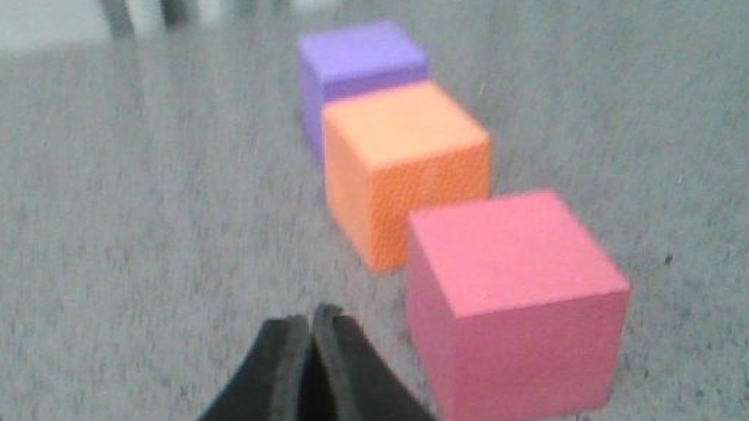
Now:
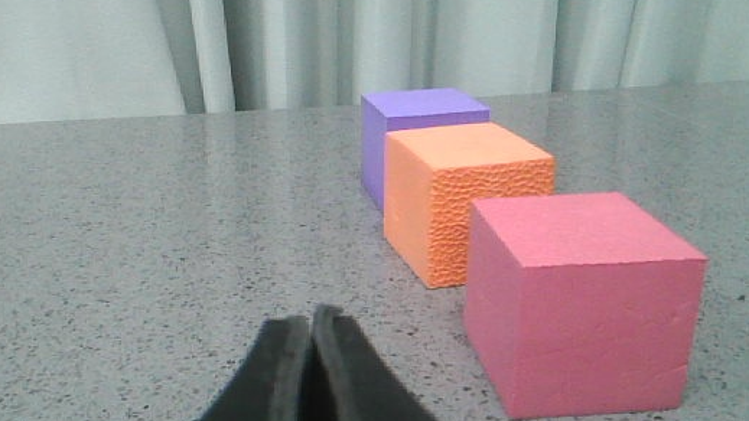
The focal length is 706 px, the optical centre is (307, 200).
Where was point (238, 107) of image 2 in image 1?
[169, 19]
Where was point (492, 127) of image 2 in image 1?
[430, 93]
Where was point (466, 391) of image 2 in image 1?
hidden
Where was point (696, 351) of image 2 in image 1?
[623, 331]
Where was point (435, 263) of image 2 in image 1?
[376, 254]
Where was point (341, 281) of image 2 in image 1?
[287, 270]
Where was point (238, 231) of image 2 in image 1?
[181, 209]
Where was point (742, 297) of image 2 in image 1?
[669, 259]
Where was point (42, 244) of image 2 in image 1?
out of view
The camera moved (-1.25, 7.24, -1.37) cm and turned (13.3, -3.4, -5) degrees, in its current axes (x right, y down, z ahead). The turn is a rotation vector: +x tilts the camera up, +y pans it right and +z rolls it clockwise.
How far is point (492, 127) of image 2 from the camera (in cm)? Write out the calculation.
In image 1: (430, 93)
Lens distortion: small
With the camera's turn undone = (430, 93) rotated by (-13.3, 3.4, 5) degrees = (475, 270)
Parallax in y = 270 - 127 = 143 px
Pixels from centre = 270 - 200 = 70 px
Depth = (focal length × move down - pixels from centre × move ahead) / parallax = (706 × 7.24 - 70 × (-1.37)) / 143 = (5111.44 - (-95.9)) / 143 = 5207.34 / 143 = 36.4 cm
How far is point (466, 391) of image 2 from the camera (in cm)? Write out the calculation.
In image 1: hidden, so can't triangulate
Depth by eye ≈ 25.8 cm
